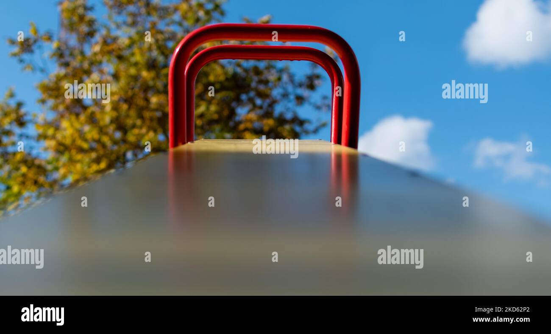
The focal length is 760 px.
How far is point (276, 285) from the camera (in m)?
0.588
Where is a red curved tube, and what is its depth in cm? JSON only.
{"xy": [262, 36], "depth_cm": 124.3}
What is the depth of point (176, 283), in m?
0.588
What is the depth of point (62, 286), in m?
0.587
